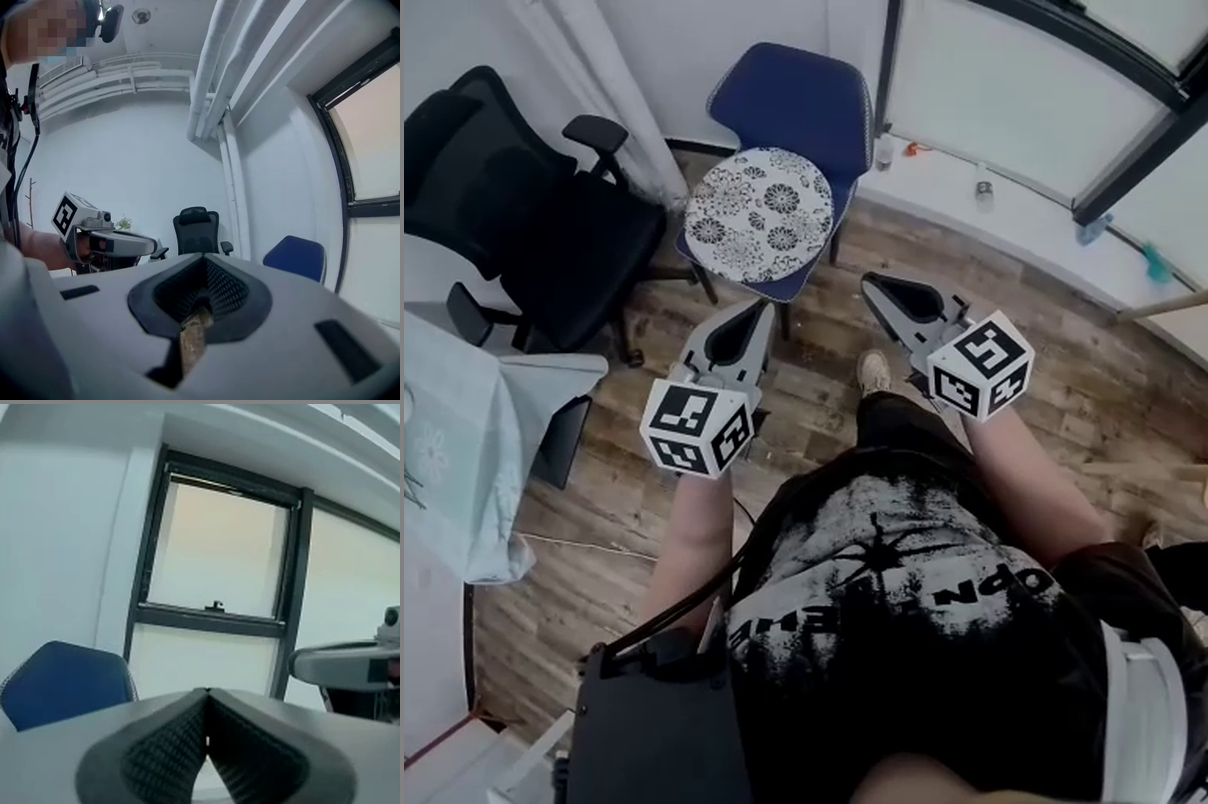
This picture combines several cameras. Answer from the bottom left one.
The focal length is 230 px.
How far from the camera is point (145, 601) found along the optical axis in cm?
118.6

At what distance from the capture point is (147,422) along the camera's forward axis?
79.4cm

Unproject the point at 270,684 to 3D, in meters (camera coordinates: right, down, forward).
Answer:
(0.446, 0.516, 1.415)

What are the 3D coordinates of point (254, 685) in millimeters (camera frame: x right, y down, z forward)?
(332, 510, 1390)

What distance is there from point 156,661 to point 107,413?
48.68 inches

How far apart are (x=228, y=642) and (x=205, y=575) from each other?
40.5 cm

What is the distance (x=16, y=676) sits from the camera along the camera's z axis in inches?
23.79

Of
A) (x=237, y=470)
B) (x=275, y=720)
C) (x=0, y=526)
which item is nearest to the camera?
(x=275, y=720)

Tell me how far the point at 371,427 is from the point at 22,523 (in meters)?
1.680

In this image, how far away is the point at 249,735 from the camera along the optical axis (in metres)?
0.080

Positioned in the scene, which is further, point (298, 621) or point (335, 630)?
point (335, 630)

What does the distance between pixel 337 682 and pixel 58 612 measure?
924mm

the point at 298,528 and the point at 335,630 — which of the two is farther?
the point at 335,630

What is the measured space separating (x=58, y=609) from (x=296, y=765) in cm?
95.2

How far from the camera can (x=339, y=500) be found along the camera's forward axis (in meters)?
1.341

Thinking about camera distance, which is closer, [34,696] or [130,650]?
[34,696]

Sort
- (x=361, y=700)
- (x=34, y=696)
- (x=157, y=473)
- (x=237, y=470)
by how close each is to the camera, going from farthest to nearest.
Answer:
(x=237, y=470) → (x=157, y=473) → (x=34, y=696) → (x=361, y=700)

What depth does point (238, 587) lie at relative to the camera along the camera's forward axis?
4.374 feet

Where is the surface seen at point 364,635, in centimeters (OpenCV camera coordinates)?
(126.8, 27.2, 157.9)

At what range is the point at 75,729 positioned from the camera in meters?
0.070

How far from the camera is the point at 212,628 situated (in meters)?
1.249

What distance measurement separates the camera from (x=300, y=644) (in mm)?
1428

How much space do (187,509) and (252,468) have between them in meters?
0.462
